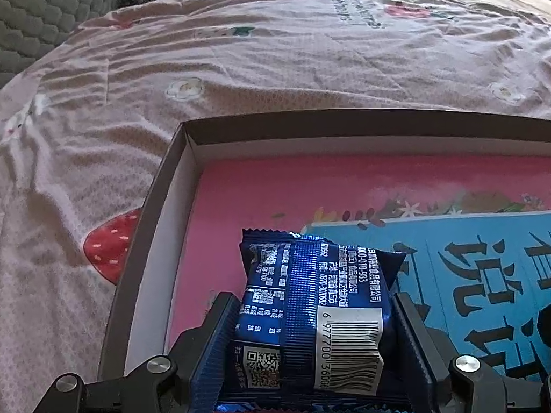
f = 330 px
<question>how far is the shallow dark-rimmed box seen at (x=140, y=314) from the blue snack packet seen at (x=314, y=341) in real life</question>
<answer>around 7.2 centimetres</answer>
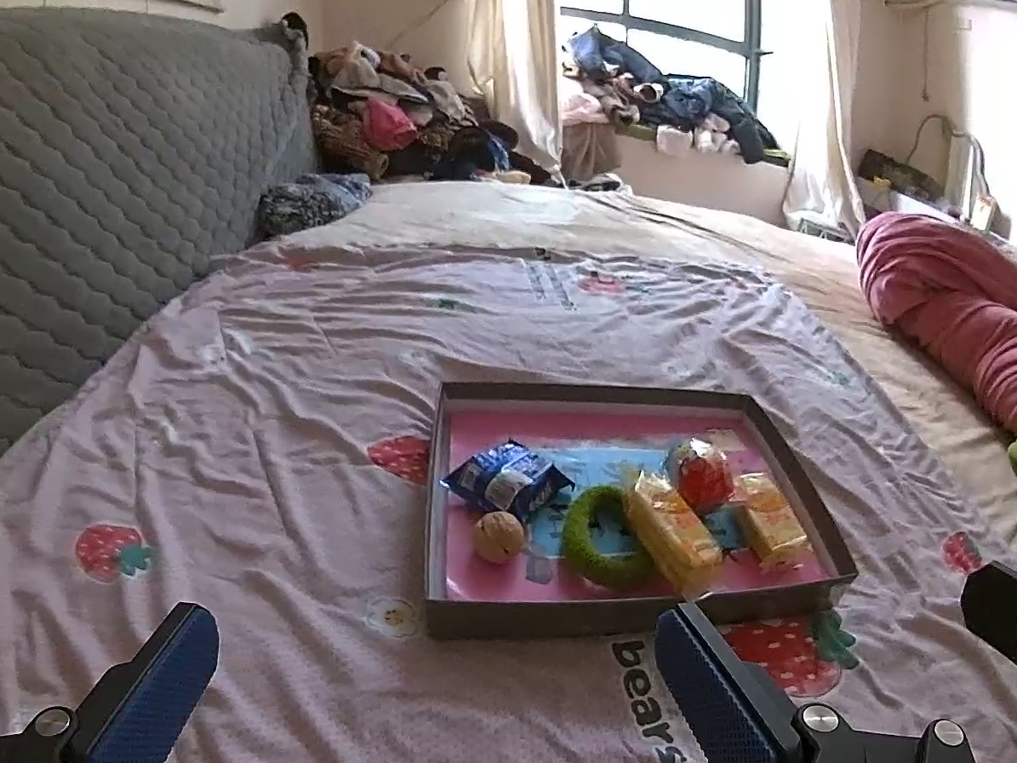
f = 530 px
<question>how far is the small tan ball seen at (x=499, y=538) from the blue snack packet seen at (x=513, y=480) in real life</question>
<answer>around 5.3 centimetres</answer>
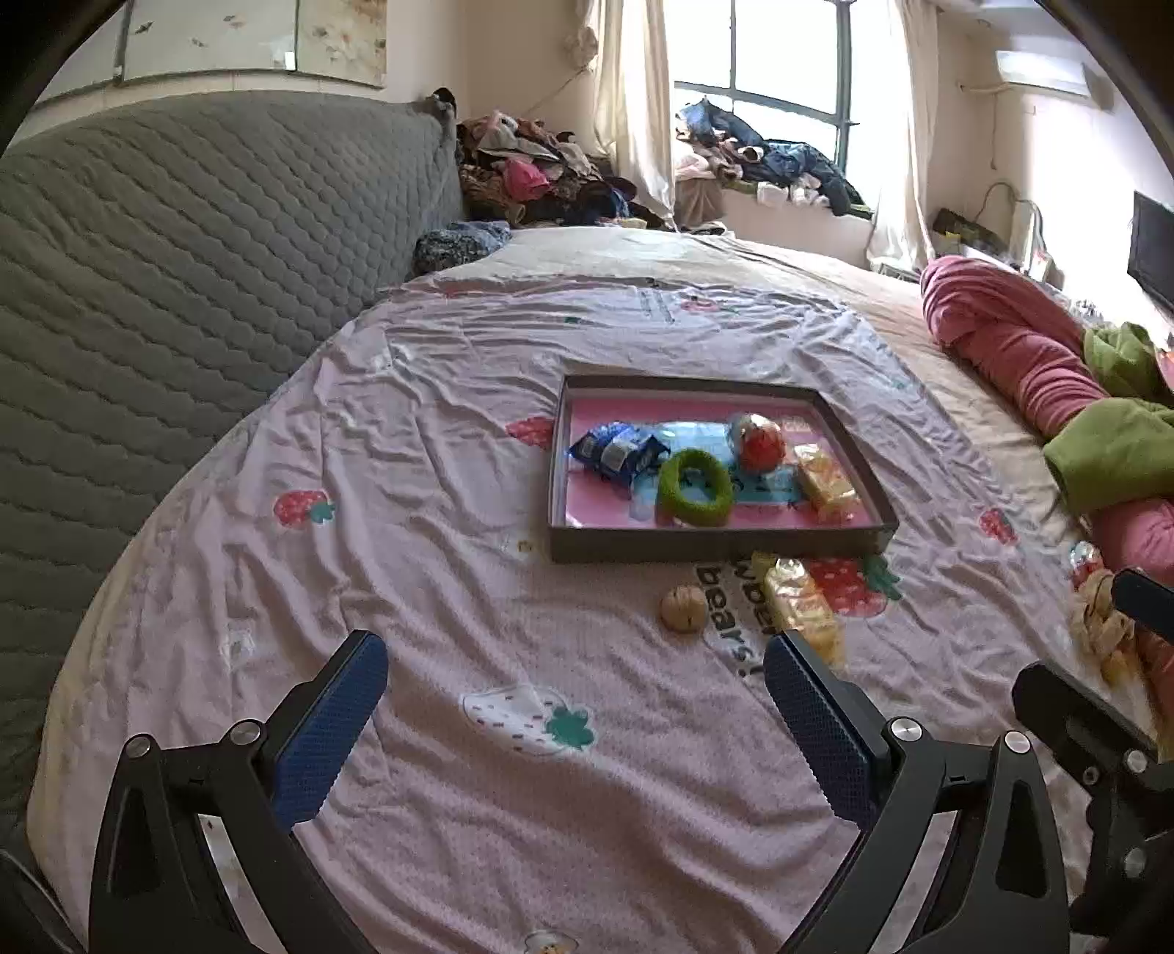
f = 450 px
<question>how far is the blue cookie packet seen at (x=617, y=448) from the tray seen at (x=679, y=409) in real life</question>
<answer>around 13.4 centimetres</answer>
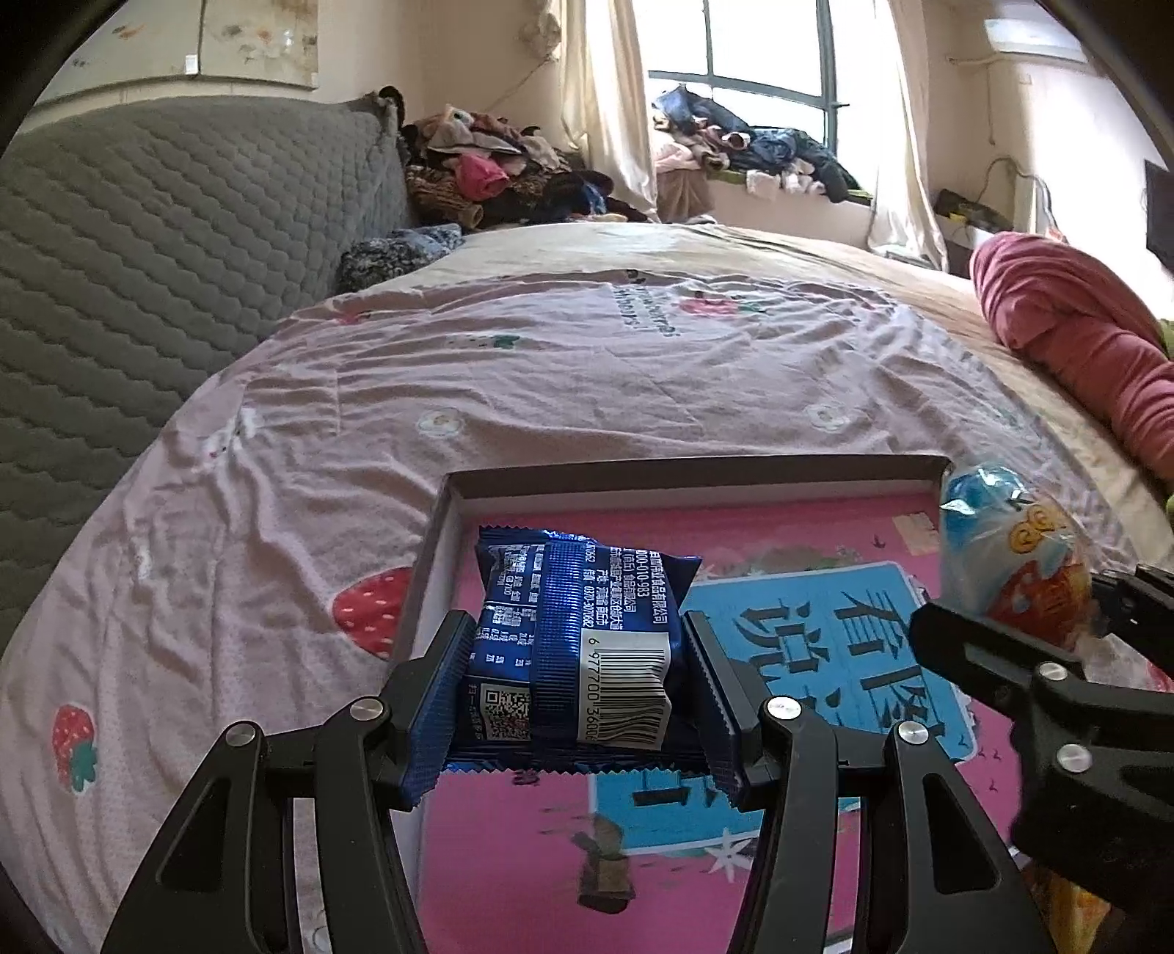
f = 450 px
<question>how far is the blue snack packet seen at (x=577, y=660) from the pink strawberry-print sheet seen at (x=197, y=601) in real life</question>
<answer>around 24.9 centimetres</answer>
